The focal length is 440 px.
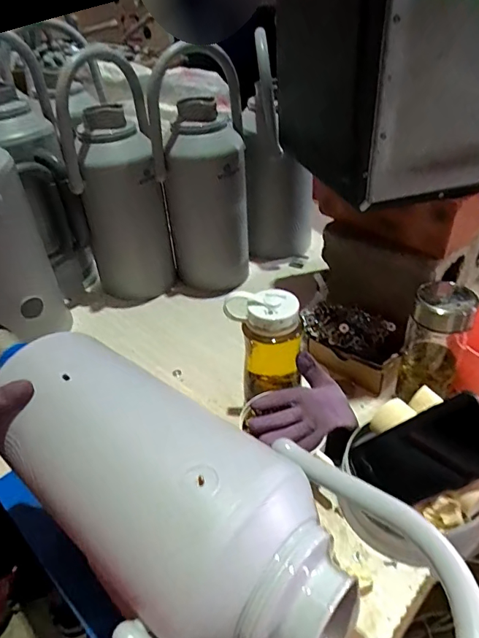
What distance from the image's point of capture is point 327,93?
0.775 m

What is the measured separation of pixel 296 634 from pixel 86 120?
77.3 cm

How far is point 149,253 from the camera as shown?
39.74 inches

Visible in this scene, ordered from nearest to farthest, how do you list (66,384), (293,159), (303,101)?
(66,384) → (303,101) → (293,159)

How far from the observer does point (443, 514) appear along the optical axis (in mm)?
455

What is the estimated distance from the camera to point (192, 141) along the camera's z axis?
0.706 meters

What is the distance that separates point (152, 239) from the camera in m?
0.965

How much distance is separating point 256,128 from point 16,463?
2.233 feet

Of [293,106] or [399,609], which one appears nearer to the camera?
[399,609]

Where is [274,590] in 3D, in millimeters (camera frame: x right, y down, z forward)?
(22, 172, 279)

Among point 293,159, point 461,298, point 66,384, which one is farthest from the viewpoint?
point 293,159

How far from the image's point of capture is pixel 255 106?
0.803 metres

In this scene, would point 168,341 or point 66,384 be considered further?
point 168,341

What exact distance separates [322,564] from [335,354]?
41.5 cm

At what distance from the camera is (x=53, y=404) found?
0.400m

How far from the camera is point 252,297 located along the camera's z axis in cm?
57.0

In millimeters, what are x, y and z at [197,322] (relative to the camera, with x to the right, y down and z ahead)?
(-81, 6, 848)

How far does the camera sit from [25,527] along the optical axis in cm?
52.7

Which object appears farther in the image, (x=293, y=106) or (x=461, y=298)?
(x=293, y=106)

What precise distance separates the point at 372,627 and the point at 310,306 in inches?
16.50

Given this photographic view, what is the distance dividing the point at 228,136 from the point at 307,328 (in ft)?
1.132

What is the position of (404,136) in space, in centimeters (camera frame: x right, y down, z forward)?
(18.3, -20.4, 48.9)
